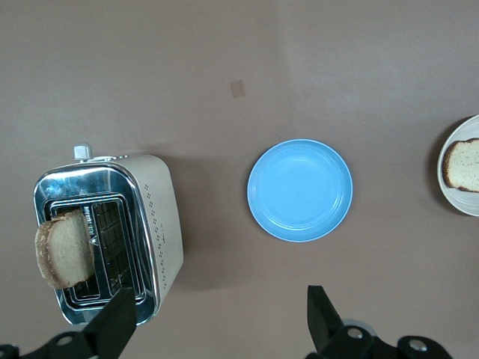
Since the bread slice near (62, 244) won't move, the blue plate near (300, 183) must go to the left in the image to meet it.
the bread slice is the destination; in depth from the camera, the blue plate near (300, 183) goes closer
In this photo, the way the toaster must go, left or right, to reach the blue plate near (300, 183) is right.
Sliding the bread slice over to the blue plate near (300, 183) would move it in the image in this vertical direction: up.
